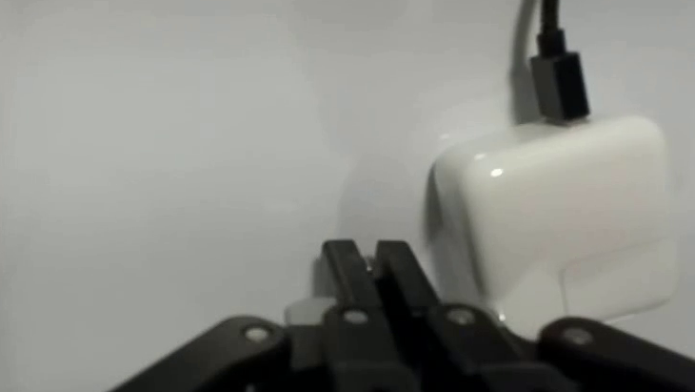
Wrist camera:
- What depth would a depth sensor at the camera report for the spot at (509, 151)? Tell me briefly.
- It's 15.3 cm away.
- How far into the scene is the black connector, counting from the camera? Tell me briefly.
- Estimated at 16.1 cm.
- What's the camera depth reading for the white plug @ (573, 216)? Tell me briefly.
- Roughly 15.4 cm.
- Depth ordering question: the spot at (610, 189) in front of the spot at (665, 56) relative to the camera? Yes or no?
- Yes.
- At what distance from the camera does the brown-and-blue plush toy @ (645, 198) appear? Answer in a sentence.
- I don't see any brown-and-blue plush toy in this image.
